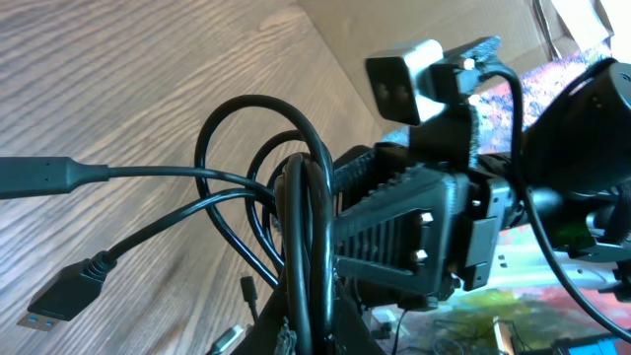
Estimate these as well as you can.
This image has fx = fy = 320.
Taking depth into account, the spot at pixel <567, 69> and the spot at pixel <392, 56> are 807 millimeters apart.
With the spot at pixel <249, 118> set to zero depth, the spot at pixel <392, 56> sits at -312 millimeters.
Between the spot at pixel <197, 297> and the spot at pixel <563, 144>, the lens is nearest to the spot at pixel <563, 144>.
